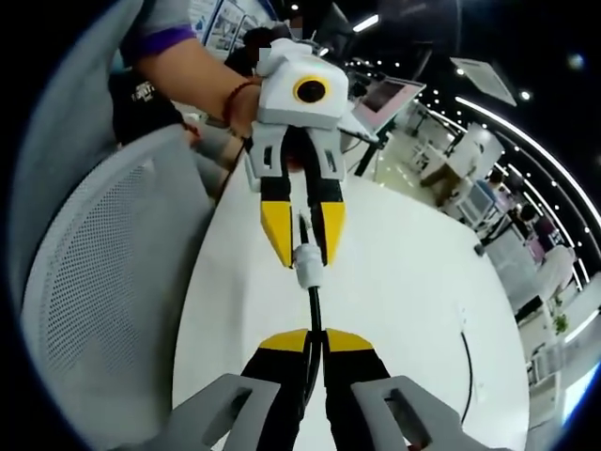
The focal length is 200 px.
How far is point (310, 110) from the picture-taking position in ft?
0.50

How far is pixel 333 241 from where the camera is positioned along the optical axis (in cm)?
16.1

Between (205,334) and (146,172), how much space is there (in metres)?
0.21

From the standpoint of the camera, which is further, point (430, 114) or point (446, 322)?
point (430, 114)

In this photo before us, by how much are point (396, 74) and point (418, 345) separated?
623.6cm

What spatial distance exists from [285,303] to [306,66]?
0.28m

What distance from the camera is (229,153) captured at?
94.2 centimetres

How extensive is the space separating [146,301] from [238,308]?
12.6cm

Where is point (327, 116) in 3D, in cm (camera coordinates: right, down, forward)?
(1.6, -11.0, 16.2)

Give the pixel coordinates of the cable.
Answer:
[315, 304]

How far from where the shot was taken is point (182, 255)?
254 mm

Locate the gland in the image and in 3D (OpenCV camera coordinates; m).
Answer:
(305, 258), at (-0.003, 0.016, 0.136)

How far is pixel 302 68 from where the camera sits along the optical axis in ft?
0.37

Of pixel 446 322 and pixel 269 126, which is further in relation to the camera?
pixel 446 322

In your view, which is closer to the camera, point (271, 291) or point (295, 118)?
point (295, 118)

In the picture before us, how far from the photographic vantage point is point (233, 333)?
21.5 centimetres

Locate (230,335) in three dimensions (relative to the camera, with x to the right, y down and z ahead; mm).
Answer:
(-99, 126, 212)

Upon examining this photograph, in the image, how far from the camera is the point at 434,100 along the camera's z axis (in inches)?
158.61

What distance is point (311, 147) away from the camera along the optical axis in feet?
0.59
